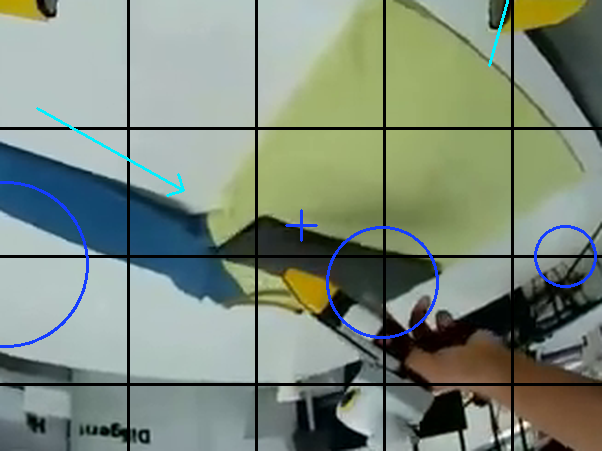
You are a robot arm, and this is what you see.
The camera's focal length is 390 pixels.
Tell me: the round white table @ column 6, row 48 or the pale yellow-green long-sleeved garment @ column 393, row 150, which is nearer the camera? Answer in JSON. {"estimate": "round white table"}
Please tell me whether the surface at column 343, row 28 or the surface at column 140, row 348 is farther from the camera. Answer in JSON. {"estimate": "surface at column 140, row 348"}
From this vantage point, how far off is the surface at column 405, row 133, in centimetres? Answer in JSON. {"estimate_cm": 29.1}
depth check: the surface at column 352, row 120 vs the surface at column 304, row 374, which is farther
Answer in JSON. {"estimate": "surface at column 304, row 374"}
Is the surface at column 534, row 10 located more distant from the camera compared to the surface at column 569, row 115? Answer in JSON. {"estimate": false}
